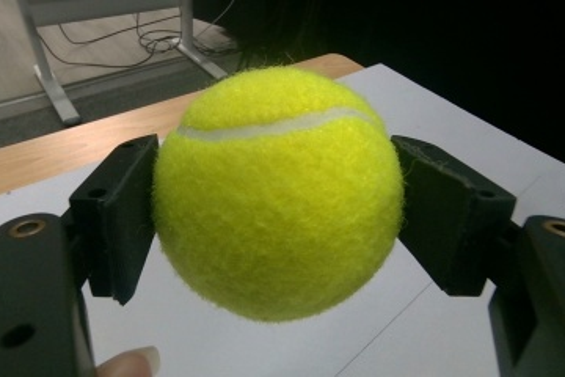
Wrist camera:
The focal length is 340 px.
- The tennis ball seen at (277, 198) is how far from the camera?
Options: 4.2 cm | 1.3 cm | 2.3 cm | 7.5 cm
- 7.5 cm
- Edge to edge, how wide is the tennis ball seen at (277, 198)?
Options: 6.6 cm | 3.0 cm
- 6.6 cm
